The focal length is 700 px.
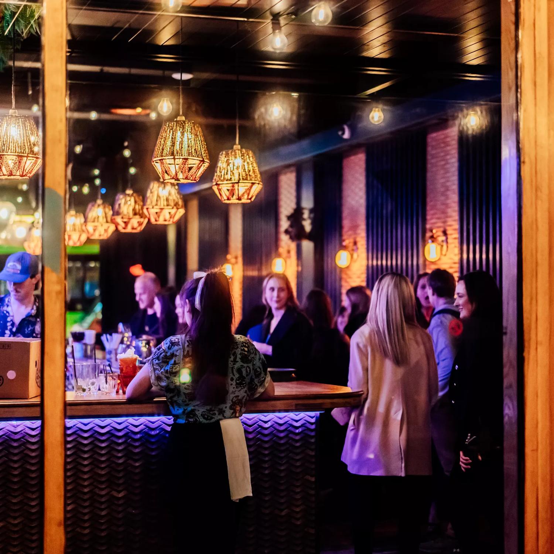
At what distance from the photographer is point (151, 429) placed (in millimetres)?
3604

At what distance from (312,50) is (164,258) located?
11417 mm

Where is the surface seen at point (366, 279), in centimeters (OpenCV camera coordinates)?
(136, 4, 1063)

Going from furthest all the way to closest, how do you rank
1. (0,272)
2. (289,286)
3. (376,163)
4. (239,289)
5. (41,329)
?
1. (239,289)
2. (376,163)
3. (289,286)
4. (0,272)
5. (41,329)

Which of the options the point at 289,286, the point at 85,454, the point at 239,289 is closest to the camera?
the point at 85,454

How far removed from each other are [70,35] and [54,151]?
53 centimetres

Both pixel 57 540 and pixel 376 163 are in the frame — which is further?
pixel 376 163

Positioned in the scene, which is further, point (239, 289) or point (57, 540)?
point (239, 289)

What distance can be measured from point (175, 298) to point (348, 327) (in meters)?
3.91

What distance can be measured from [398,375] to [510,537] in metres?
1.17

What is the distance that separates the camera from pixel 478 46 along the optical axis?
5281 millimetres

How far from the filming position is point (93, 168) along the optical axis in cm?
1370

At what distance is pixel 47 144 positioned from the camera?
230 cm

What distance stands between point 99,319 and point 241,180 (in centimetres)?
1045

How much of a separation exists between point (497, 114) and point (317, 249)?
4.68 m

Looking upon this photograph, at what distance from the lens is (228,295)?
3191 millimetres

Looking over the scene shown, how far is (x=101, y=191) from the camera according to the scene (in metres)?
14.2

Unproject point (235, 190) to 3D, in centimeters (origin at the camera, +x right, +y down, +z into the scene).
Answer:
(-28, -58, 475)

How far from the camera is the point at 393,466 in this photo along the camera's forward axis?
369 centimetres

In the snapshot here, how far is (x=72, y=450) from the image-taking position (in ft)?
11.6

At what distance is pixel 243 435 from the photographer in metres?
3.20

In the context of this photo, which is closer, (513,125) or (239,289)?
(513,125)

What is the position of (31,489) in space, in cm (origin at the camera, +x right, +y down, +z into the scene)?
(-120, 103, 342)
